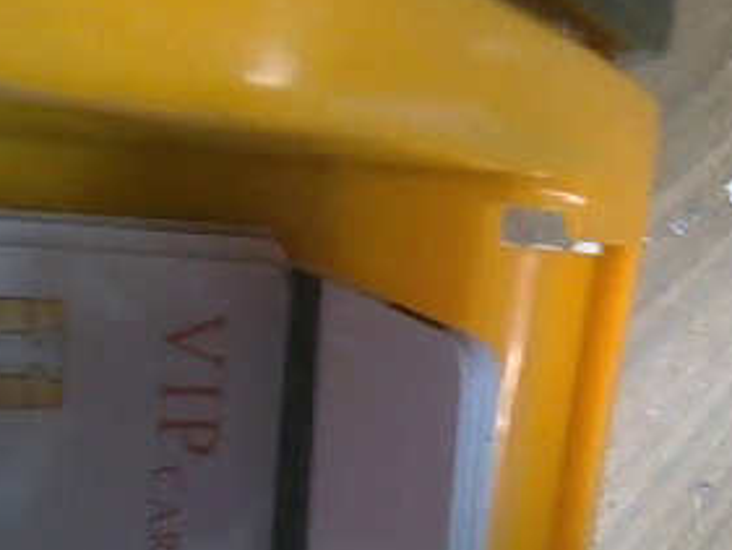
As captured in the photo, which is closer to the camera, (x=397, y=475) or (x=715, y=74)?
(x=397, y=475)

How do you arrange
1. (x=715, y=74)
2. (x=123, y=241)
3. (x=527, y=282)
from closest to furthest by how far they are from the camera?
(x=527, y=282) → (x=123, y=241) → (x=715, y=74)

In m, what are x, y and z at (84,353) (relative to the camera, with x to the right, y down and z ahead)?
(-0.027, 0.008, 0.106)

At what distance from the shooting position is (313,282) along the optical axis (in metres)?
0.107

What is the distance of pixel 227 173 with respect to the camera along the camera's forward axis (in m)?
0.114

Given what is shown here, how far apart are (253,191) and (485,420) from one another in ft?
0.143

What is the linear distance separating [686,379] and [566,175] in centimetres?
6.6

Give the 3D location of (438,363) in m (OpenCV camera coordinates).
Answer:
(0.006, 0.007, 0.082)

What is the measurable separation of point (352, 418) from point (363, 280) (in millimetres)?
13

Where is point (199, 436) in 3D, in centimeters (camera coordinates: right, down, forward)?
(-1.7, 1.7, 10.9)

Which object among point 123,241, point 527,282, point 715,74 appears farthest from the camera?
point 715,74

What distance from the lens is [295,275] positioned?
109 mm

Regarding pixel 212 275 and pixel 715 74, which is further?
pixel 715 74

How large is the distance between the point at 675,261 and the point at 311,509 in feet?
0.197

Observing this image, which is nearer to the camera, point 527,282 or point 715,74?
point 527,282

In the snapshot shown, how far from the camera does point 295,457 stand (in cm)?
11.0

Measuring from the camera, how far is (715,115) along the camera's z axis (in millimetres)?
132

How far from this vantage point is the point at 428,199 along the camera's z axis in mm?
87

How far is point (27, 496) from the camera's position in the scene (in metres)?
0.106

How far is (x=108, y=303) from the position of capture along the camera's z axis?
0.106 m

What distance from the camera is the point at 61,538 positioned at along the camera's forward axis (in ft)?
0.350
